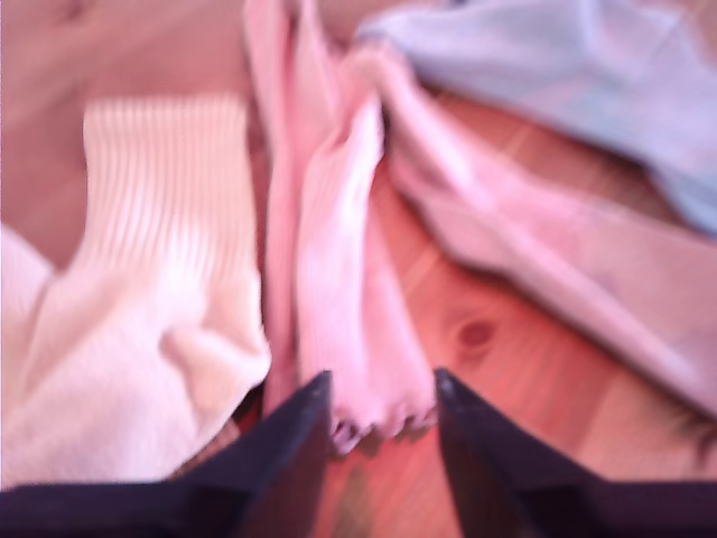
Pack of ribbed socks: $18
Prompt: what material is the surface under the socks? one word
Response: Wood

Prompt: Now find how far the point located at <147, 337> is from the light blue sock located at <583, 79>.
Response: 0.238 m

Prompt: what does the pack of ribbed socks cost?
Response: The pack costs $18.

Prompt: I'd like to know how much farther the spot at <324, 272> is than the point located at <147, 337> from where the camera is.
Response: 0.032 m

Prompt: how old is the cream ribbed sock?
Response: Can't tell its age from a photo.

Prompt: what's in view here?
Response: A cream ribbed sock, some pink fabric pieces that look like socks, a light blue cloth item, a wooden surface and dark gripper jaws.

